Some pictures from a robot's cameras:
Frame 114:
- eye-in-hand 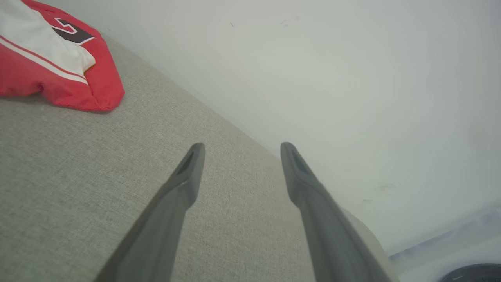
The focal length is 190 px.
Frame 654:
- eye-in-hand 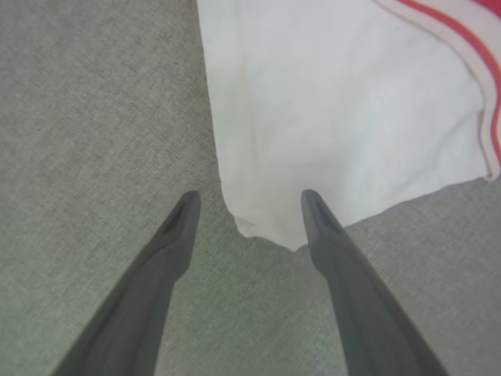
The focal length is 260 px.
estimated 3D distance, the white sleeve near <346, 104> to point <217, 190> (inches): 3
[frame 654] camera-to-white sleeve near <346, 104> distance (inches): 5
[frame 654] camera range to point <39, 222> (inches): 5
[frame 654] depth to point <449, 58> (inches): 5
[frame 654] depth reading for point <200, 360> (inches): 5
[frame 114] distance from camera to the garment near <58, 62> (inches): 8
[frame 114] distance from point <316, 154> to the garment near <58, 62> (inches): 28
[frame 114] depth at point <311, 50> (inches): 21
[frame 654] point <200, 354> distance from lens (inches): 5
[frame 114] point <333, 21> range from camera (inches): 20
